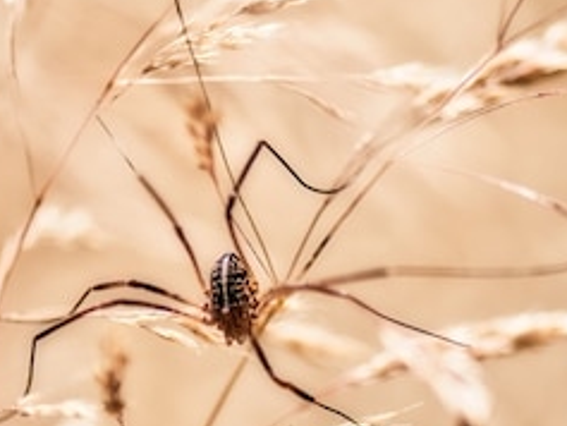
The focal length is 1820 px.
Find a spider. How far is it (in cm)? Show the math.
Position in the image: (228, 293)
Edges: (89, 288), (448, 341)
Span in pixels = sqrt((448 - 89)^2 + (341 - 288)^2) = 363 px
Physical span ≈ 2.7 cm
Depth = focal length * physical span / span in pixels = 1820 * 2.7 / 363 = 13.5 cm
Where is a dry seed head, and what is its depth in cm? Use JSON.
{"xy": [498, 70], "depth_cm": 13.7}
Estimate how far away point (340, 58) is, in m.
0.175
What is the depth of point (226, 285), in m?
0.134
